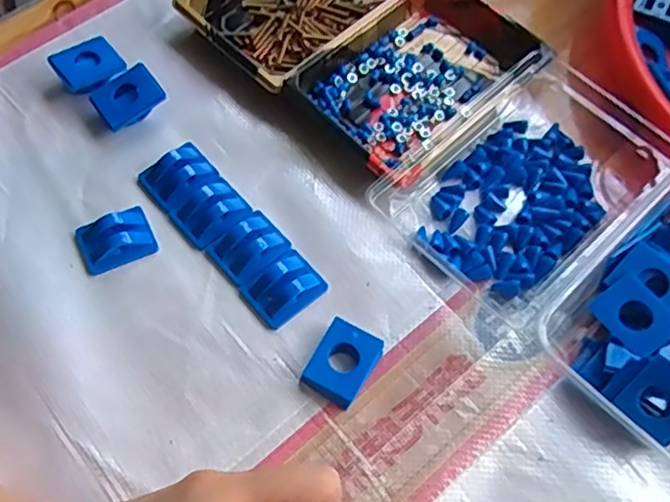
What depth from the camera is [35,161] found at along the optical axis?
40.2 centimetres

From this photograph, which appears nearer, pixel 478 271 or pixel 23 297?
pixel 23 297

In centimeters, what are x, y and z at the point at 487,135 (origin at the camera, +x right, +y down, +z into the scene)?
(10.1, -7.8, 45.2)

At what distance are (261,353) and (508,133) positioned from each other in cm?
22.8

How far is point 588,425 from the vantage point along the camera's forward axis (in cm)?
37.3

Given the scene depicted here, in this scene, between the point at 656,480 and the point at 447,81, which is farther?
the point at 447,81

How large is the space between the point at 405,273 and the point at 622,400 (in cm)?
13.6

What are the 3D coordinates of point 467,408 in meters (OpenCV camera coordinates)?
(0.073, 0.089, 0.363)

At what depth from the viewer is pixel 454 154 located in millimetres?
438

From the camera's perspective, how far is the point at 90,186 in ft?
1.315

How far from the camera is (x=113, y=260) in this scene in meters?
0.376

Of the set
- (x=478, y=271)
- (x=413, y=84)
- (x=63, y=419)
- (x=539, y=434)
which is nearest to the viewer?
(x=63, y=419)

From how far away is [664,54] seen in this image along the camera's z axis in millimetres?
495

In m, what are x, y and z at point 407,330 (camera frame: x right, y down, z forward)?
(0.041, 0.048, 0.383)

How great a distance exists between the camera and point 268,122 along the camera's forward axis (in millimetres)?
435

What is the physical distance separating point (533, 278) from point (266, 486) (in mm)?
231

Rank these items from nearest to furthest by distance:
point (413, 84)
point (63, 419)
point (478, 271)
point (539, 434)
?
point (63, 419)
point (539, 434)
point (478, 271)
point (413, 84)

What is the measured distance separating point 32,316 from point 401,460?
0.227 m

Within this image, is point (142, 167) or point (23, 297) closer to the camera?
point (23, 297)

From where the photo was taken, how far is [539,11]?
1.708 ft

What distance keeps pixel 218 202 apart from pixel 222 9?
0.572 ft

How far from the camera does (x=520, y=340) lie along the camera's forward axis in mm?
388

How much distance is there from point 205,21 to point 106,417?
0.289 m
